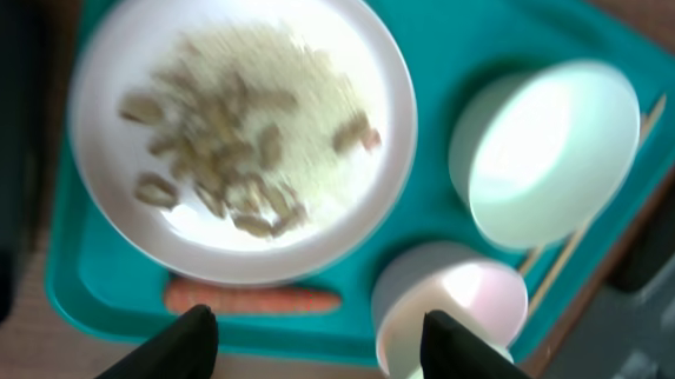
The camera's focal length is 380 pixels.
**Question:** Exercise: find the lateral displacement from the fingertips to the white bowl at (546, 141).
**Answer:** Right 16.5 cm.

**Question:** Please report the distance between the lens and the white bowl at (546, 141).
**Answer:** 27.7 cm.

